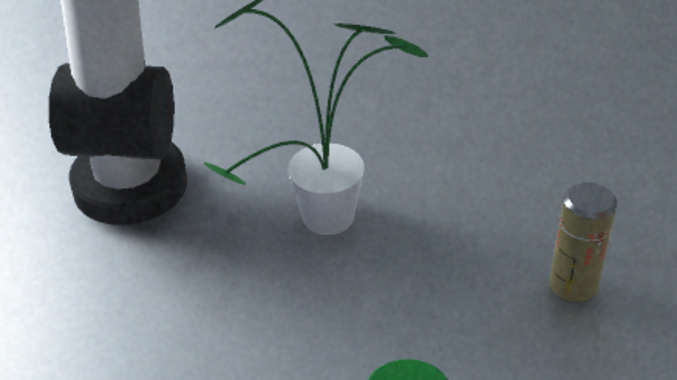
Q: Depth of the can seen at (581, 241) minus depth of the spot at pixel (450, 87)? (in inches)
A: -14.1 inches
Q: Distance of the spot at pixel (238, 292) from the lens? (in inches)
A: 43.5 inches
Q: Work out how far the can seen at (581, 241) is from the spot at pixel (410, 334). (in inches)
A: 7.9 inches
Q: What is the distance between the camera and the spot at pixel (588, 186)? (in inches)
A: 40.1 inches
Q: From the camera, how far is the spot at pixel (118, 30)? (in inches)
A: 42.4 inches
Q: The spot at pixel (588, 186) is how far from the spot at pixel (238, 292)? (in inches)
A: 15.4 inches
